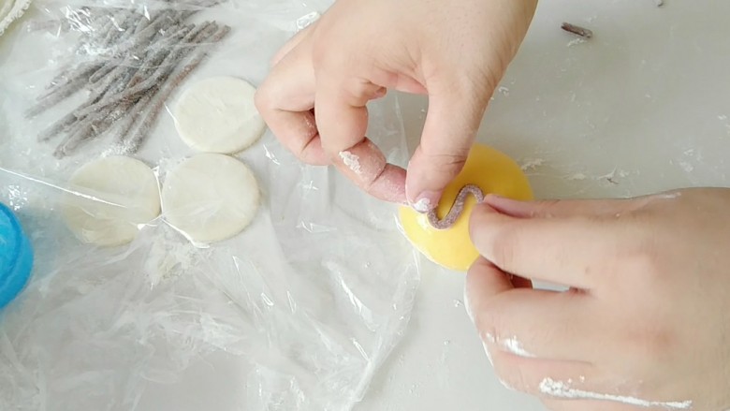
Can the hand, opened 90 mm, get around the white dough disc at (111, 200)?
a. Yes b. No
a
